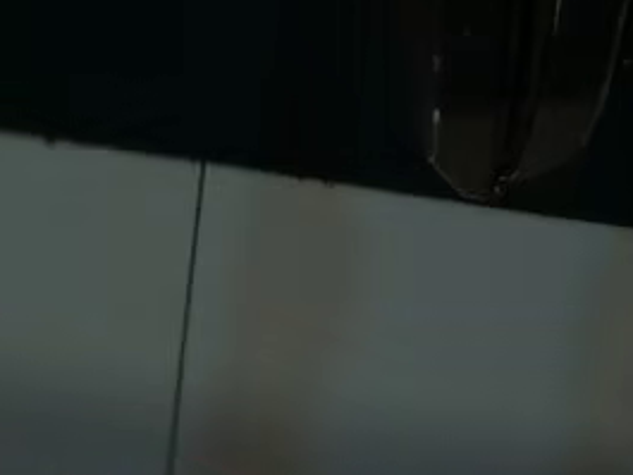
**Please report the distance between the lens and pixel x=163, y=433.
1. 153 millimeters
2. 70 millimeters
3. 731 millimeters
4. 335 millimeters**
3

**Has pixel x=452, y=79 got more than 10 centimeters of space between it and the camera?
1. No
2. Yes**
1

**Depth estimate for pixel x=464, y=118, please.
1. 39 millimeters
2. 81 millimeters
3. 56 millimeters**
2

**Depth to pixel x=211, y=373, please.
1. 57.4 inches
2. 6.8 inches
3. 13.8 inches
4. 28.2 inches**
4

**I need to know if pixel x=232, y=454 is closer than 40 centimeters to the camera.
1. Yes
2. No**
2

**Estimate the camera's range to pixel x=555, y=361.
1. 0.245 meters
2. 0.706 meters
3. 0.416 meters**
2

